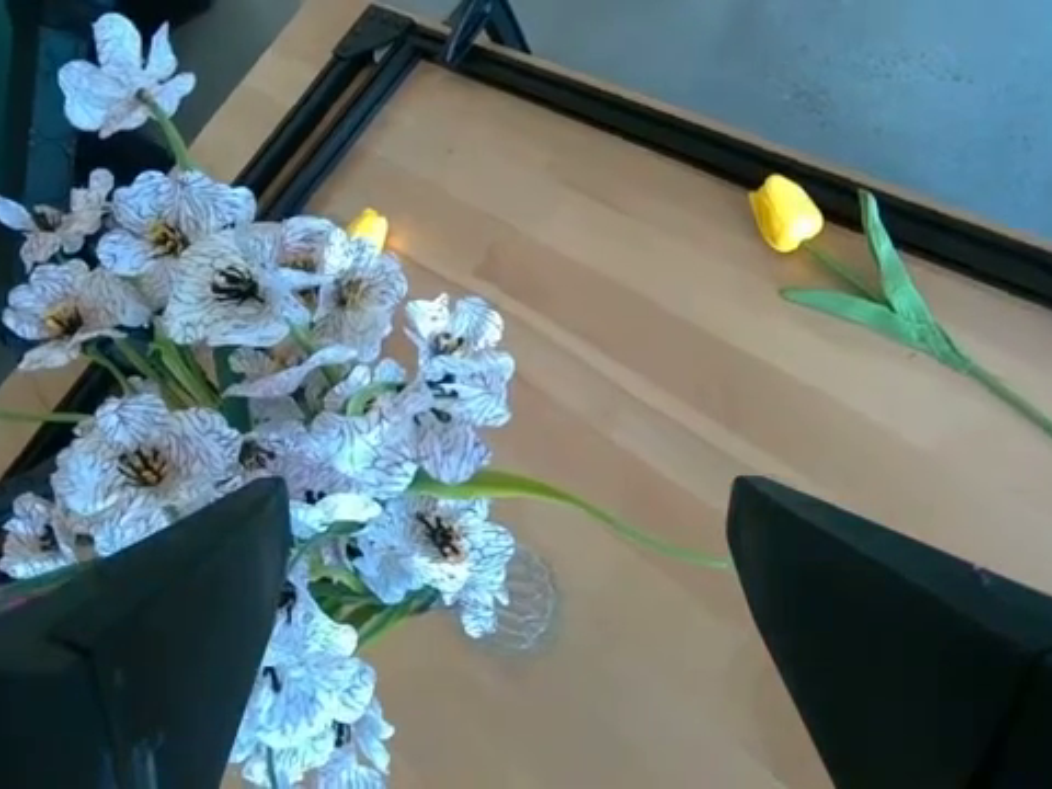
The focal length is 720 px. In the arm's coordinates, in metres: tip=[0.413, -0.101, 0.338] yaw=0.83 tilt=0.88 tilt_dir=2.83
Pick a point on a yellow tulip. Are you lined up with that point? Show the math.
Yellow tulip: at (785, 209)
Going straight down, the gripper lands at: (744, 652)
Offset right in the picture: about 0.066 m
Offset up in the picture: about 0.249 m
Picture right, in the arm's axes = (cos(yaw), sin(yaw)) = (cos(0.83), sin(0.83)) = (0.675, 0.738)
Picture up, in the arm's axes = (-sin(yaw), cos(yaw)) = (-0.738, 0.675)
Move = offset right * picture right + offset up * picture up = 0.066 * (0.675, 0.738) + 0.249 * (-0.738, 0.675) = (-0.139, 0.217) m
New position = tip + move = (0.413, -0.101) + (-0.139, 0.217) = (0.274, 0.116) m
Distance to move = sqrt((-0.139)^2 + 0.217^2) = 0.258 m
Lined up (within 0.02 m)? 0.258 >= 0.02, so no
